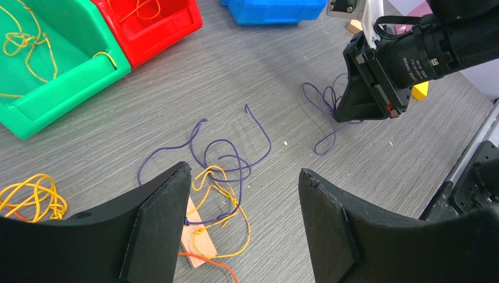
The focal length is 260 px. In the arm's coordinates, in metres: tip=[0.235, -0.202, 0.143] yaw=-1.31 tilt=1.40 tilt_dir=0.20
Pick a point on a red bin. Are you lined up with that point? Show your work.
Red bin: pixel (134, 20)
Spot straight below the gripper: (209, 219)
Error right in the picture ≈ -0.121 m
Error up in the picture ≈ 0.252 m
Picture right, in the arm's axes = (cos(yaw), sin(yaw)) = (cos(-1.31), sin(-1.31)) = (0.258, -0.966)
Picture up, in the arm's axes = (-sin(yaw), cos(yaw)) = (0.966, 0.258)
Move = error right × picture right + error up × picture up = -0.121 × (0.258, -0.966) + 0.252 × (0.966, 0.258) = (0.212, 0.182) m
Goal = tip + move = (0.235, -0.202) + (0.212, 0.182) = (0.447, -0.020) m
Length of the move = √(0.212² + 0.182²) = 0.279 m
Lined up (within 0.02 m)? 0.279 ≥ 0.02, so no
